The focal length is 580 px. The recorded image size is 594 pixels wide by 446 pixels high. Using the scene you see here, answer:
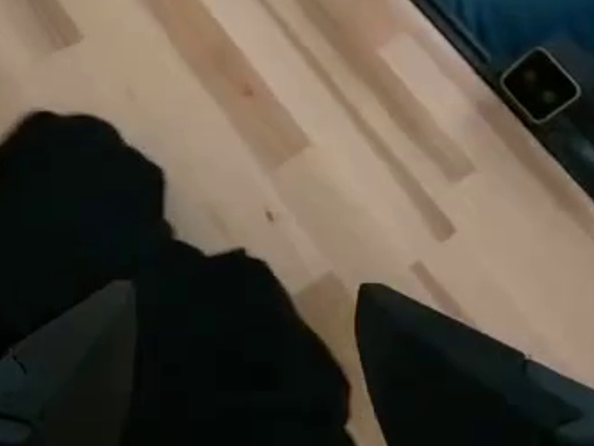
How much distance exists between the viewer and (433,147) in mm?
421

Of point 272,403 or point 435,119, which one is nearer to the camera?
point 272,403

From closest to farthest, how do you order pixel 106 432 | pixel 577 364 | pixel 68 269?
pixel 106 432
pixel 68 269
pixel 577 364

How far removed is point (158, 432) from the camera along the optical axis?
10.92 inches

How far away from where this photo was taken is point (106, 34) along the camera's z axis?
391mm

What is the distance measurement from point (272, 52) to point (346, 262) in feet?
0.524

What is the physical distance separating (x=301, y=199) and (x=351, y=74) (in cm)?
10.7

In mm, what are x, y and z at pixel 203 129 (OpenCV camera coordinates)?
(-63, -62, 384)

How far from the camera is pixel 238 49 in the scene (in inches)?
16.22

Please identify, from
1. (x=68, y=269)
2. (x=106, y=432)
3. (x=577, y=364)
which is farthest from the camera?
(x=577, y=364)

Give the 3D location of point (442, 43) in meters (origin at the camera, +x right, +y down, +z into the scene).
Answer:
(0.107, -0.134, 0.454)

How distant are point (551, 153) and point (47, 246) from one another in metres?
0.350

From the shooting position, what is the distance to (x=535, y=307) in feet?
1.306

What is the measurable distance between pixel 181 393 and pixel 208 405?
15 millimetres

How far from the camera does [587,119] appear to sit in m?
0.417

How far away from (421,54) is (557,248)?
0.164m

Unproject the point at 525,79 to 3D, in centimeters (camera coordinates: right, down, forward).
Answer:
(15.2, -9.7, 42.1)

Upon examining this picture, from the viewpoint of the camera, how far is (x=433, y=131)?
42.6cm

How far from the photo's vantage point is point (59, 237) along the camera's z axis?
0.269m

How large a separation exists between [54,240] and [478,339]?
0.765ft

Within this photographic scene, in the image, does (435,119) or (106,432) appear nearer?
(106,432)

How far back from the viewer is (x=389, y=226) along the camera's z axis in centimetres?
39.3

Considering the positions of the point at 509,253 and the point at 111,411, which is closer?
the point at 111,411
